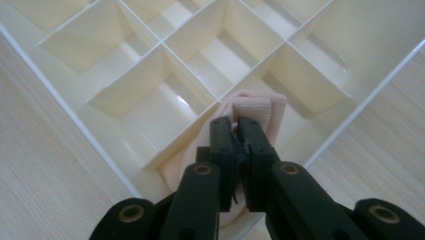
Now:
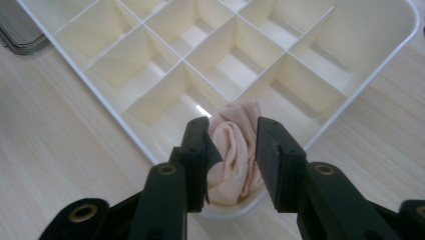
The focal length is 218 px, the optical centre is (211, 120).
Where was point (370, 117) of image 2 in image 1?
[366, 120]
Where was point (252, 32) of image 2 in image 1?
[246, 15]
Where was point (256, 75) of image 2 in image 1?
[247, 66]
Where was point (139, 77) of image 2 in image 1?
[109, 60]
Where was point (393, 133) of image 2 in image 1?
[388, 139]
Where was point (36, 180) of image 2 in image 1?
out of view
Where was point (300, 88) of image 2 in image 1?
[296, 84]
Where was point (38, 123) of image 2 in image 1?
out of view
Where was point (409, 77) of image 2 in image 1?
[408, 78]
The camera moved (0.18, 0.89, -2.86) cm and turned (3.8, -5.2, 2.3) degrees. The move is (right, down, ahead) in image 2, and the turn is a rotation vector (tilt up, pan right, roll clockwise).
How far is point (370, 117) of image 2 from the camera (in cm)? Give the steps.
In image 1: (366, 120)
Lens distortion: small
Corrected for the turn = (366, 120) rotated by (-3.8, 5.2, -2.3) degrees = (398, 128)
Parallax in x = 398 - 370 = 28 px
Pixels from centre = 398 - 211 = 187 px
Depth = (focal length * move right - pixels from centre * move ahead) / parallax = (218 * 0.18 - 187 * (-2.86)) / 28 = (39.24 - (-534.82)) / 28 = 574.06 / 28 = 20.5 cm
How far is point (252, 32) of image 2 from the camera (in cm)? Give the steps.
In image 1: (246, 15)
Lens distortion: small
Corrected for the turn = (246, 15) rotated by (-3.8, 5.2, -2.3) degrees = (261, 29)
Parallax in x = 261 - 252 = 9 px, too small to triangulate
Depth ≈ 19.3 cm
